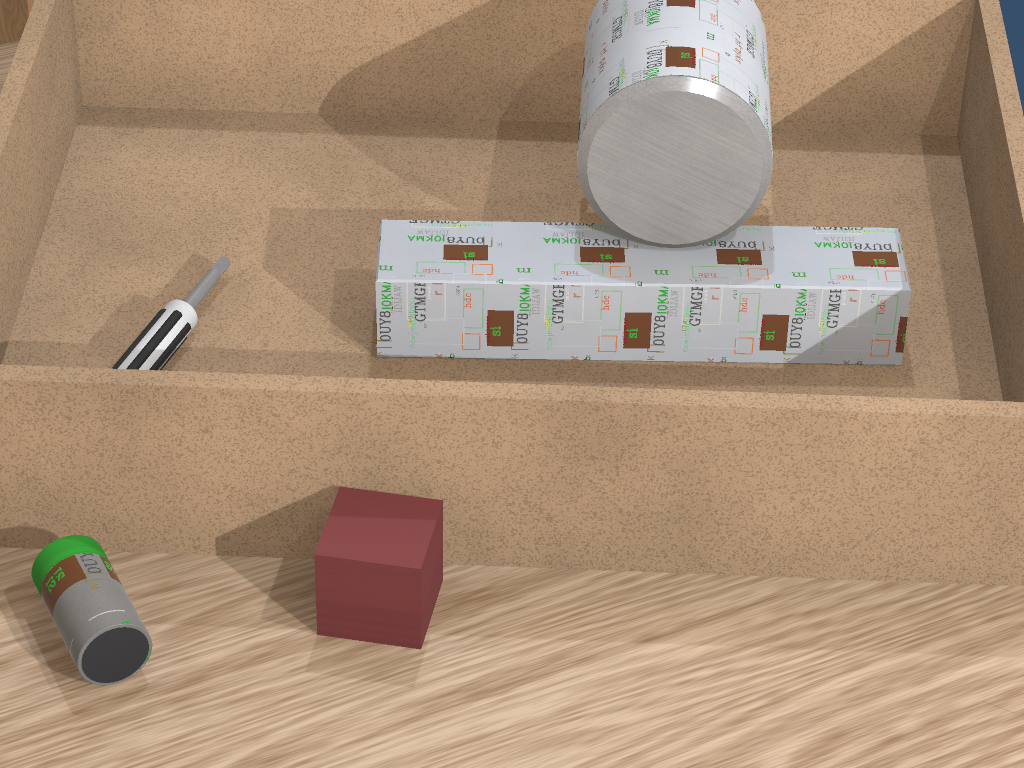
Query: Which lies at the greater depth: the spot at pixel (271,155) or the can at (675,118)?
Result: The spot at pixel (271,155)
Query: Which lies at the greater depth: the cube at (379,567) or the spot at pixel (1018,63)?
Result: The spot at pixel (1018,63)
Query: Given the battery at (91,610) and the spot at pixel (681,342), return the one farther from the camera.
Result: The spot at pixel (681,342)
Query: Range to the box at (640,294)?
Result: 102 cm
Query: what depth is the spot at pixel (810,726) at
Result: 89 cm
